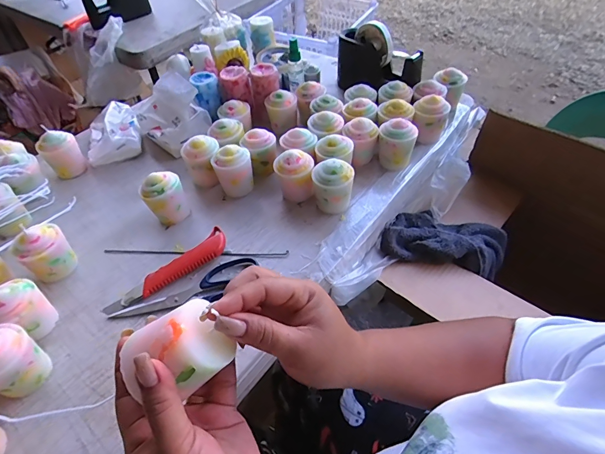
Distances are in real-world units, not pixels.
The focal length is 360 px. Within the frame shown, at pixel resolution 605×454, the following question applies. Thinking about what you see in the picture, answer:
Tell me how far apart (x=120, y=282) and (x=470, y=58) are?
2.724 meters

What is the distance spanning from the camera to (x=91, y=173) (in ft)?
2.060

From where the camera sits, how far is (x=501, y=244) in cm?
61.0

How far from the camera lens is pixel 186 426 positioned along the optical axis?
0.698 feet

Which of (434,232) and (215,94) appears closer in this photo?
(434,232)

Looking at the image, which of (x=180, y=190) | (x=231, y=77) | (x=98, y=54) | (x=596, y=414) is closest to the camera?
(x=596, y=414)

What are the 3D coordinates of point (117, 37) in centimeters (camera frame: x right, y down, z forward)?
(-50.9, -52.2, 100.2)

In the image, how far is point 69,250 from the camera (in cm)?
48.7

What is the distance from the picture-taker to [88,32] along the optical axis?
1.084m

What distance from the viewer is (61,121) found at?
1.315 metres

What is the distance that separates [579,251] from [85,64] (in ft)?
4.517

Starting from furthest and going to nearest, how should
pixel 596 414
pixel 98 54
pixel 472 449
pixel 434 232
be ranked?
pixel 98 54 → pixel 434 232 → pixel 472 449 → pixel 596 414

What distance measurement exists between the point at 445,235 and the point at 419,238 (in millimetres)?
41

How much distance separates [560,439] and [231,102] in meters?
0.612

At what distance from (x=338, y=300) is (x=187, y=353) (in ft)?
0.934

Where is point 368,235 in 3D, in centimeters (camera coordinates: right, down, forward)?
(9.4, 1.2, 51.5)

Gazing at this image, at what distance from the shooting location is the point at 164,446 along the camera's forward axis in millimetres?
204

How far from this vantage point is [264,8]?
4.066 feet

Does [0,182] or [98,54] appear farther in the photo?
[98,54]

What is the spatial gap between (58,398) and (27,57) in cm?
153.7

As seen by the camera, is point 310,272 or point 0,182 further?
point 0,182

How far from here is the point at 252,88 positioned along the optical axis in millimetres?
672

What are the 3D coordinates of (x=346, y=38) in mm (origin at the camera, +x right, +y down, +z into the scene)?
(83, -356, 687)
